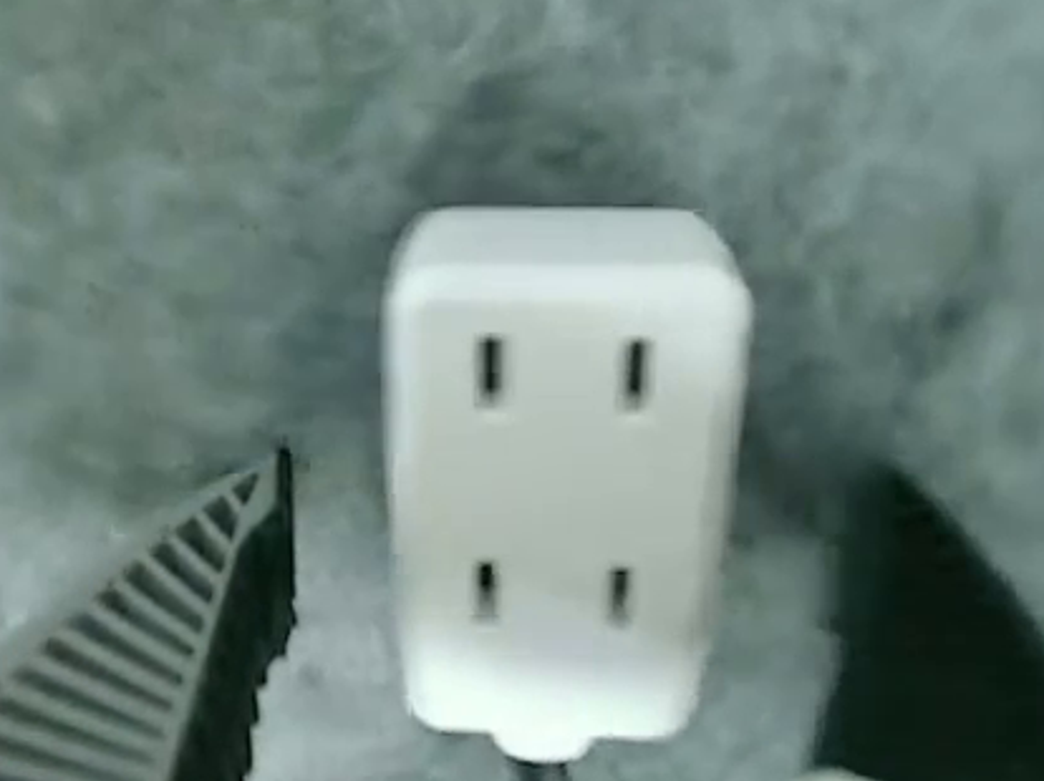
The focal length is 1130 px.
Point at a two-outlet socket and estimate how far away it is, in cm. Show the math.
Position in the image: (566, 348)
Edges: (568, 210), (568, 757)
Size in pixels = 757 − 210 = 547 px
Real size ≈ 5.2 cm
Distance from the camera = focal length × real size / size in pixels = 1130 × 5.2 / 547 = 10.7 cm
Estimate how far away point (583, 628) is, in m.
0.104
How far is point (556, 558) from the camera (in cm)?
10.2
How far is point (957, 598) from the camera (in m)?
0.099
